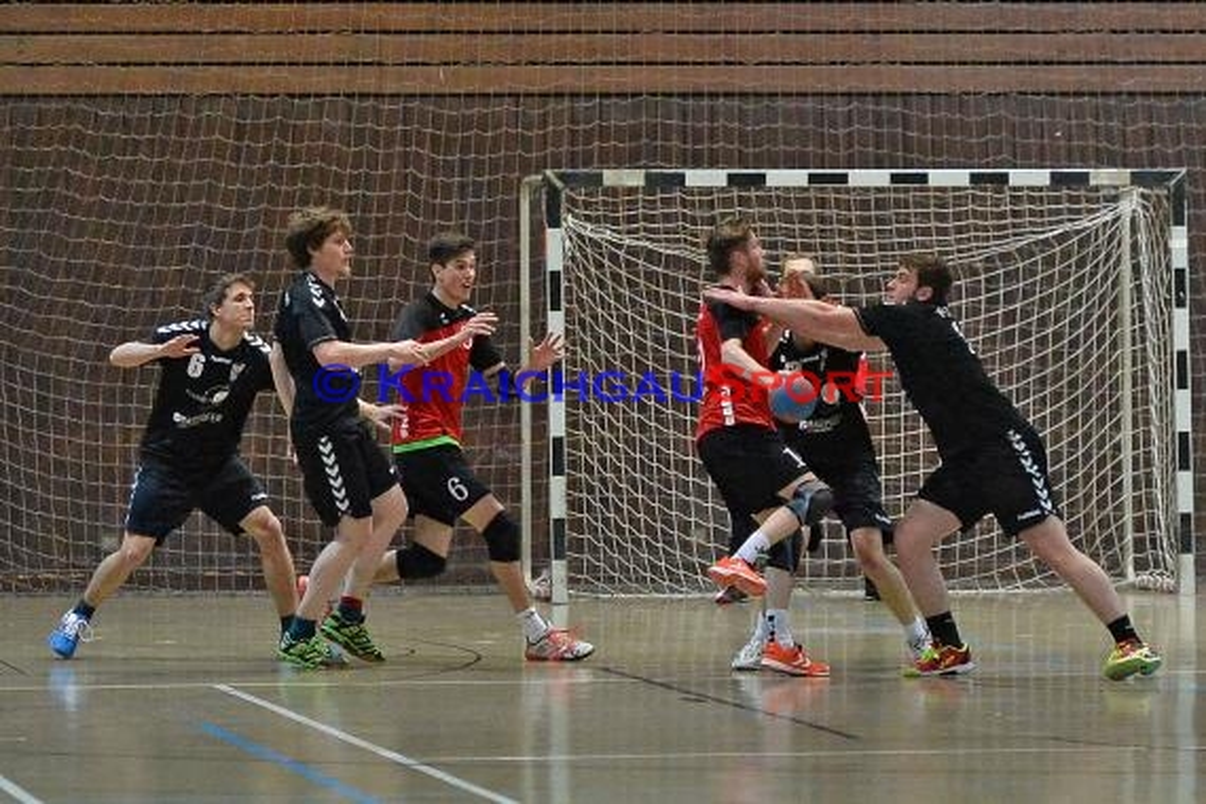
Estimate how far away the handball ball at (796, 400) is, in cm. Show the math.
Edges: (793, 372), (793, 423)
Actual size ≈ 21.6 cm
Size in the image = 423 − 372 = 51 px
Focal length ≈ 4240 px
Distance = focal length × actual size / size in the image = 4240 × 21.6 / 51 = 1795.8 cm
